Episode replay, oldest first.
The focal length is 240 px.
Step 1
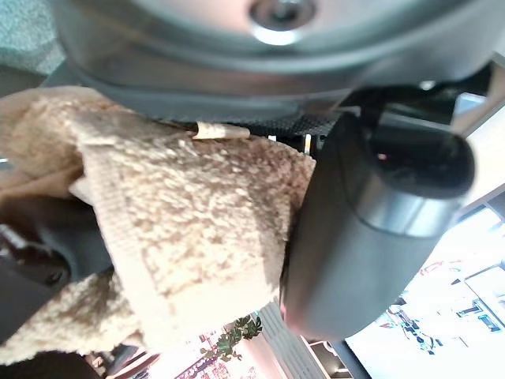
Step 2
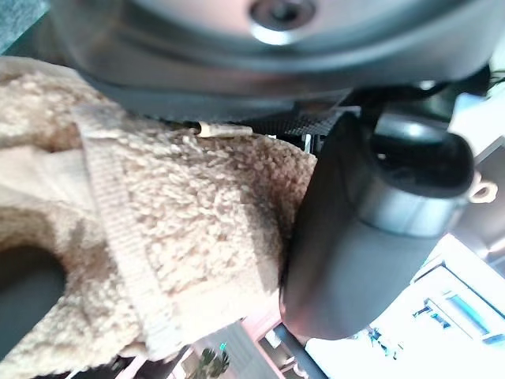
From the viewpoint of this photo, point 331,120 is 70 millimeters away.
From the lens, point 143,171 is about 72 millimeters away.
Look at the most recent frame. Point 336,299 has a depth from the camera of 71 millimeters.
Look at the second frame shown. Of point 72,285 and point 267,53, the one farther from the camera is point 72,285.
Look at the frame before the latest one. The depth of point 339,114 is 60 millimeters.
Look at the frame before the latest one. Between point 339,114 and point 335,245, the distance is 33 millimeters.
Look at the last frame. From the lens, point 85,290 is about 74 millimeters away.
